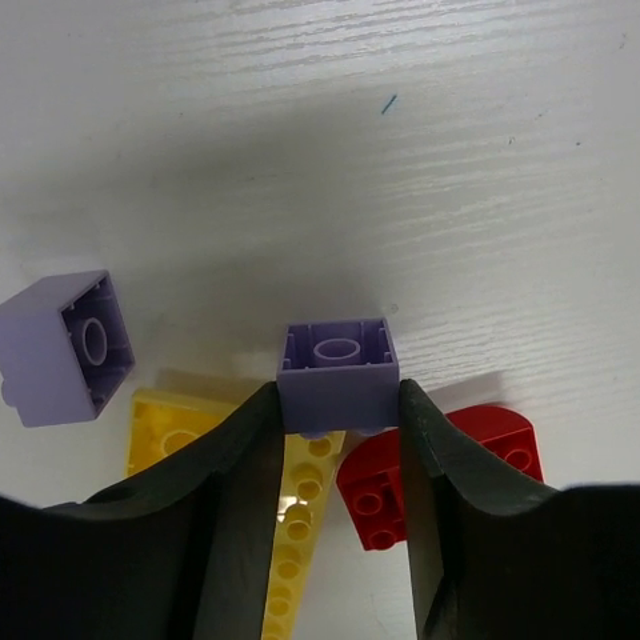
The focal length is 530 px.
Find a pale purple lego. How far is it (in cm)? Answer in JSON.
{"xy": [58, 343], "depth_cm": 12.6}
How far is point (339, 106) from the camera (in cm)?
13.8
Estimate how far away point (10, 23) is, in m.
0.126
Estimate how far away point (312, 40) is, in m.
0.132
